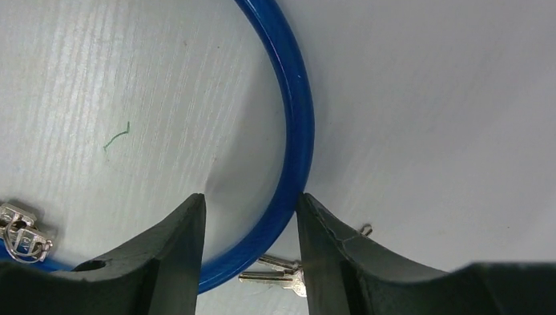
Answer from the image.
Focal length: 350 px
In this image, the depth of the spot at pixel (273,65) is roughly 5.4 in.
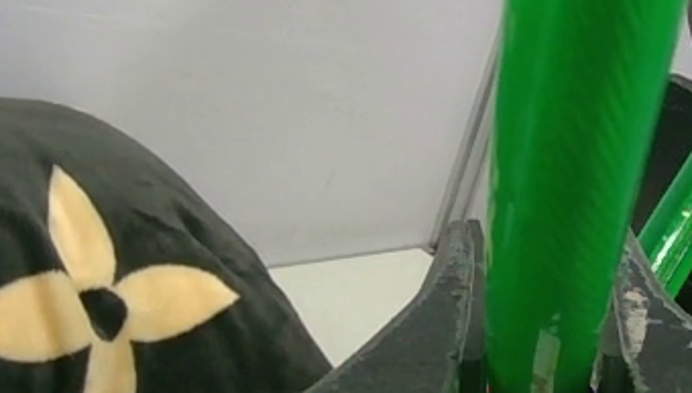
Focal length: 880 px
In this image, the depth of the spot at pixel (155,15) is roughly 31.4 in.
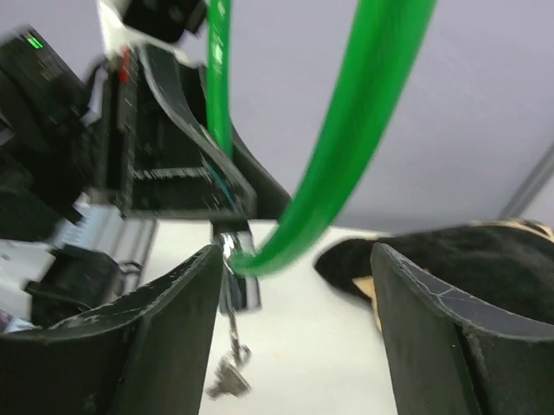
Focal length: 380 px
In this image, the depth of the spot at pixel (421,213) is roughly 31.1 in.
